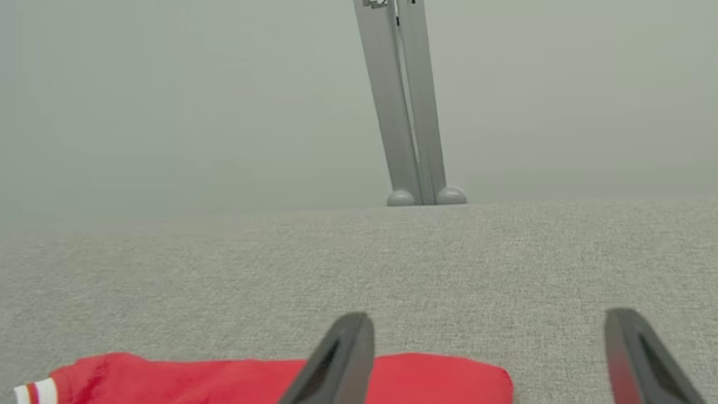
The point at x=113, y=273 lies at roughly 45 centimeters from the camera.
Measured from the camera, the farther of the point at x=573, y=184 and the point at x=698, y=268 is the point at x=573, y=184.
The distance separating the point at x=56, y=69 and the point at x=654, y=182 is roughly 78 centimeters.
Of the point at x=654, y=182 and the point at x=100, y=79, the camera is farther from the point at x=100, y=79.
Checking the point at x=56, y=69 against the point at x=462, y=85, the farther from the camera turns out to be the point at x=56, y=69.
A straight line from the point at x=462, y=85 to the point at x=573, y=184 would be 19 centimeters long.
The actual distance between the point at x=698, y=268 and the point at x=100, y=79 is close to 77 centimeters.
